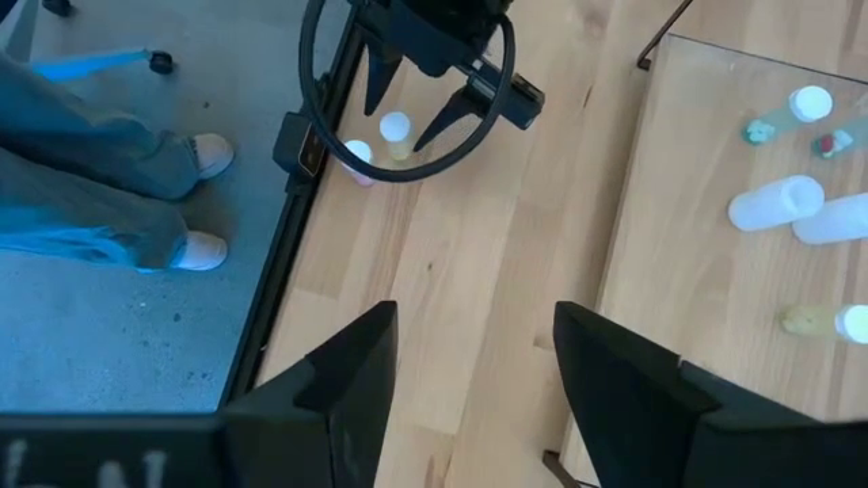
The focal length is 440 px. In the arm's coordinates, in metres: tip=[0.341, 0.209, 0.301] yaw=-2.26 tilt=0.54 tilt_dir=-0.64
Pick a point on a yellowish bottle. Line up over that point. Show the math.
Yellowish bottle: pixel (815, 320)
Where the gripper would land: (455, 321)
Error right in the image ≈ 0.277 m
Error up in the image ≈ 0.002 m
Image right, in the arm's axes = (cos(yaw), sin(yaw)) = (cos(-2.26), sin(-2.26)) = (-0.636, -0.772)
Image up, in the arm's axes = (-sin(yaw), cos(yaw)) = (0.772, -0.636)
Move = error right * image right + error up * image up = 0.277 * (-0.636, -0.772) + 0.002 * (0.772, -0.636) = (-0.175, -0.215) m
Target = tip + move = (0.341, 0.209) + (-0.175, -0.215) = (0.166, -0.006) m
Length of the move = sqrt((-0.175)^2 + (-0.215)^2) = 0.277 m
Lined up already (within 0.02 m)? 0.277 >= 0.02, so no
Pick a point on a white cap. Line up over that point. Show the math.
White cap: pixel (811, 103)
Where the gripper would land: (455, 321)
Error right in the image ≈ 0.271 m
Error up in the image ≈ 0.165 m
Image right, in the arm's axes = (cos(yaw), sin(yaw)) = (cos(-2.26), sin(-2.26)) = (-0.636, -0.772)
Image up, in the arm's axes = (-sin(yaw), cos(yaw)) = (0.772, -0.636)
Move = error right * image right + error up * image up = 0.271 * (-0.636, -0.772) + 0.165 * (0.772, -0.636) = (-0.045, -0.314) m
Target = tip + move = (0.341, 0.209) + (-0.045, -0.314) = (0.296, -0.105) m
Length of the move = sqrt((-0.045)^2 + (-0.314)^2) = 0.317 m
Lined up already (within 0.02 m)? 0.317 >= 0.02, so no
